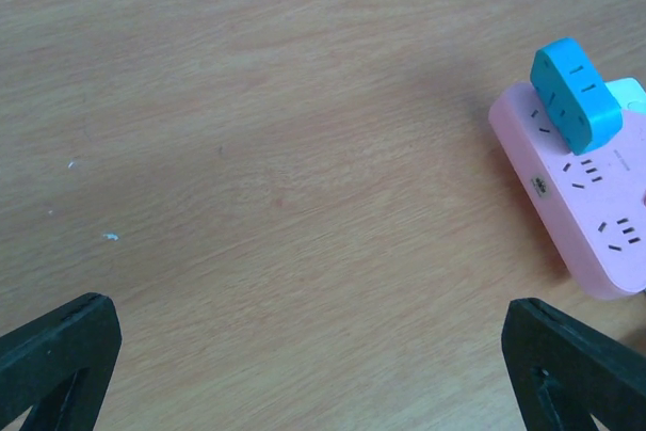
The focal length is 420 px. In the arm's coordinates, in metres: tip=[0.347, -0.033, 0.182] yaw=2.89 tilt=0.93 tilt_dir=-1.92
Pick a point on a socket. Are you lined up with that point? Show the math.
Socket: at (591, 196)
Where the gripper would land if it went straight down: (274, 357)
Offset right in the image ≈ 0.191 m
Offset up in the image ≈ 0.093 m
Image right, in the arm's axes = (cos(yaw), sin(yaw)) = (cos(2.89), sin(2.89)) = (-0.969, 0.249)
Image up, in the arm's axes = (-sin(yaw), cos(yaw)) = (-0.249, -0.969)
Move = offset right × image right + offset up × image up = 0.191 × (-0.969, 0.249) + 0.093 × (-0.249, -0.969) = (-0.208, -0.043) m
Target = tip + move = (0.347, -0.033) + (-0.208, -0.043) = (0.139, -0.076) m
Length of the move = √((-0.208)² + (-0.043)²) = 0.212 m
Lined up (within 0.02 m)? 0.212 ≥ 0.02, so no
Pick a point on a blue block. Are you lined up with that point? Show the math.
Blue block: at (581, 106)
Where the gripper would land if it went straight down: (274, 357)
Offset right in the image ≈ 0.160 m
Offset up in the image ≈ 0.128 m
Image right, in the arm's axes = (cos(yaw), sin(yaw)) = (cos(2.89), sin(2.89)) = (-0.969, 0.249)
Image up, in the arm's axes = (-sin(yaw), cos(yaw)) = (-0.249, -0.969)
Move = offset right × image right + offset up × image up = 0.160 × (-0.969, 0.249) + 0.128 × (-0.249, -0.969) = (-0.187, -0.084) m
Target = tip + move = (0.347, -0.033) + (-0.187, -0.084) = (0.160, -0.117) m
Length of the move = √((-0.187)² + (-0.084)²) = 0.205 m
Lined up (within 0.02 m)? 0.205 ≥ 0.02, so no
